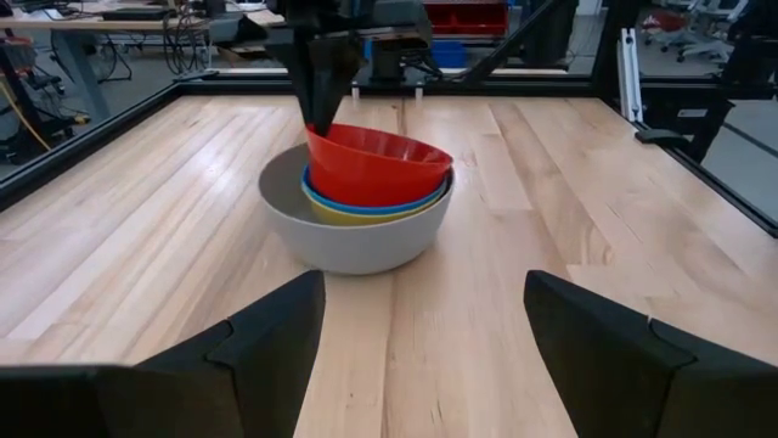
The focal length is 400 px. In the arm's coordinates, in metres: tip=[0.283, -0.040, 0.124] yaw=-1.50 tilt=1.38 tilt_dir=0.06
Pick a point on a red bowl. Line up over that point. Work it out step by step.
Red bowl: at (378, 164)
Where the gripper would land: below the picture
Offset right in the picture ≈ -0.019 m
Offset up in the picture ≈ 0.171 m
Picture right, in the arm's axes = (cos(yaw), sin(yaw)) = (cos(-1.50), sin(-1.50)) = (0.071, -0.997)
Picture up, in the arm's axes = (-sin(yaw), cos(yaw)) = (0.997, 0.071)
Move = offset right * picture right + offset up * picture up = -0.019 * (0.071, -0.997) + 0.171 * (0.997, 0.071) = (0.169, 0.031) m
Goal = tip + move = (0.283, -0.040) + (0.169, 0.031) = (0.452, -0.009) m
Length of the move = sqrt(0.169^2 + 0.031^2) = 0.172 m
Lined up to begin with (within 0.02 m)? 0.172 >= 0.02, so no
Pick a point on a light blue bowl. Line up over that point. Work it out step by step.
Light blue bowl: at (364, 209)
Where the gripper would land: below the picture
Offset right in the picture ≈ -0.029 m
Offset up in the picture ≈ 0.160 m
Picture right, in the arm's axes = (cos(yaw), sin(yaw)) = (cos(-1.50), sin(-1.50)) = (0.071, -0.997)
Picture up, in the arm's axes = (-sin(yaw), cos(yaw)) = (0.997, 0.071)
Move = offset right * picture right + offset up * picture up = -0.029 * (0.071, -0.997) + 0.160 * (0.997, 0.071) = (0.157, 0.040) m
Goal = tip + move = (0.283, -0.040) + (0.157, 0.040) = (0.440, 0.000) m
Length of the move = sqrt(0.157^2 + 0.040^2) = 0.162 m
Lined up to begin with (within 0.02 m)? 0.162 >= 0.02, so no
